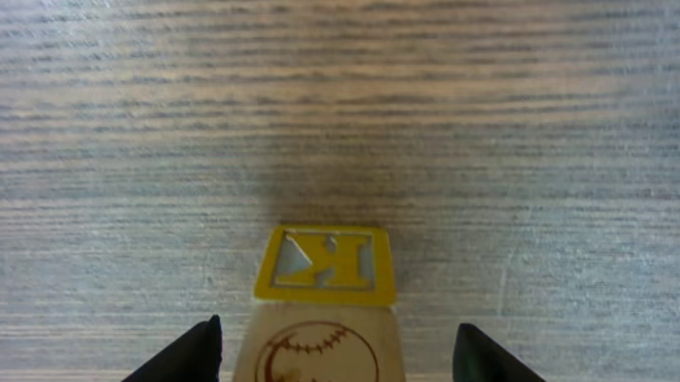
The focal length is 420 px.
In camera coordinates, pixel (187,357) has a depth of 0.08 m.
Pixel (345,25) appears at a camera distance of 0.09 m.
Between pixel (315,129) and pixel (65,313), the one closer to the camera is pixel (315,129).
The Euclidean distance from pixel (187,357) to pixel (65,313) measures 0.08 m.
From pixel (190,48) to pixel (345,25) it is 0.03 m.
Taking depth into account, pixel (246,4) and pixel (537,131) are 0.07 m apart.
Looking through the camera, pixel (537,131) is about 0.10 m away.
The depth of pixel (246,4) is 0.09 m.
